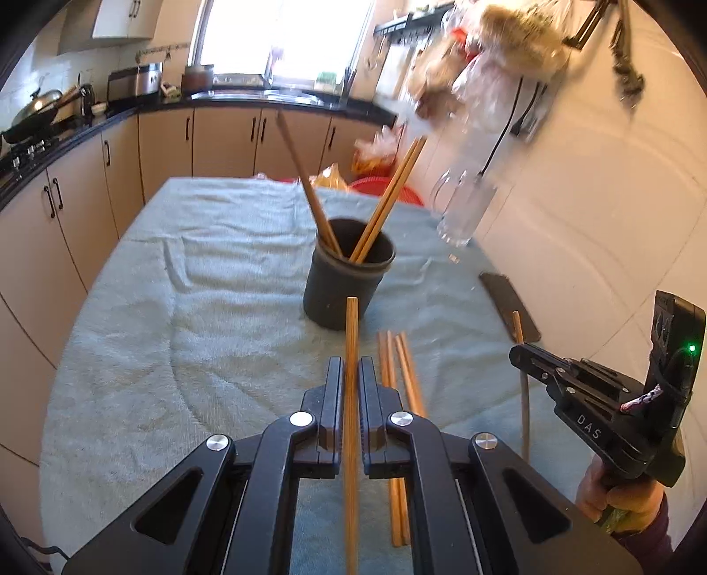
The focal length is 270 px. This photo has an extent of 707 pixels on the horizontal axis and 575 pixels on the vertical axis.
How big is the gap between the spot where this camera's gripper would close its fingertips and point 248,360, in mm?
158

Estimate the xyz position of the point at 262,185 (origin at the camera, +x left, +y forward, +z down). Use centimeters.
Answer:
(18.0, 50.0, -22.1)

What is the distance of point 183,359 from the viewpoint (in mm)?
224

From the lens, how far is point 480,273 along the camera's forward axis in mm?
483

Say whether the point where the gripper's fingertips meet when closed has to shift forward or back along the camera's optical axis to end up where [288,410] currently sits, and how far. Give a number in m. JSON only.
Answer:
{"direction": "forward", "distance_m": 0.095}

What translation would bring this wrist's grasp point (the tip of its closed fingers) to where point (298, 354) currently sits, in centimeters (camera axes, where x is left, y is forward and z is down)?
(5.4, 14.0, 2.7)

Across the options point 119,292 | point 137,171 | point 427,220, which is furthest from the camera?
point 137,171

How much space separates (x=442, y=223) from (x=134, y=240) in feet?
1.902

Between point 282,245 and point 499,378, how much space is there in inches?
14.26

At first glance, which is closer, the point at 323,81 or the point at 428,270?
the point at 428,270

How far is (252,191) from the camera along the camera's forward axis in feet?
1.561

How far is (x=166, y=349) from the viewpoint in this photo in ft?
0.733

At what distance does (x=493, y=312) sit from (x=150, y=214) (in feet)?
2.001

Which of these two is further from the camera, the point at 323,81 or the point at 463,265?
the point at 323,81

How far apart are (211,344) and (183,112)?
1404 mm

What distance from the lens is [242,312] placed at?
286 mm

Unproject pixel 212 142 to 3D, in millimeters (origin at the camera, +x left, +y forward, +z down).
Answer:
(731, 1132, -800)

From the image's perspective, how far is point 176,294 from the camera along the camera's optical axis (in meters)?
0.271

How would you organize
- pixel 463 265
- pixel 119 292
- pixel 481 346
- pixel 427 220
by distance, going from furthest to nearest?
pixel 427 220
pixel 463 265
pixel 481 346
pixel 119 292

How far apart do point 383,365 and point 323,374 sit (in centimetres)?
6.8

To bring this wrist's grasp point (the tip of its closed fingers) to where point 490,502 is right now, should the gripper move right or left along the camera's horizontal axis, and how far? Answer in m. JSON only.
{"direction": "right", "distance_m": 0.034}

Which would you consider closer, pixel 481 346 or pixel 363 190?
pixel 481 346

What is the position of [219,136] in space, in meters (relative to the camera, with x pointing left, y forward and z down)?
(0.688, 1.118, -0.826)

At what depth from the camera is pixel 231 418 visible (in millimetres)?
203

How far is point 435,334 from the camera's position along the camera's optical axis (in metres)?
0.344

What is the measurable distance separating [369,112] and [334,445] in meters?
1.646

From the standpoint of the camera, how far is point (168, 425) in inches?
6.91
